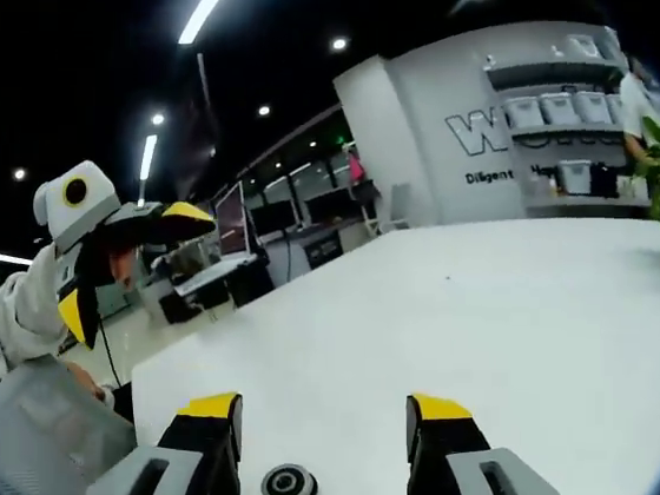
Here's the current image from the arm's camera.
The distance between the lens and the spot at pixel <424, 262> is 61 cm.
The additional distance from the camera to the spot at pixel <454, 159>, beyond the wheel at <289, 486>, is 205 cm.
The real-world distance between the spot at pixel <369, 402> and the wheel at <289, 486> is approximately 12 cm.
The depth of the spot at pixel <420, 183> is 227 cm.
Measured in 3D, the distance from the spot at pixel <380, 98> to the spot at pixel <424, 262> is 227 cm.
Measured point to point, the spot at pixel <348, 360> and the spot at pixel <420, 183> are 228 cm apart.
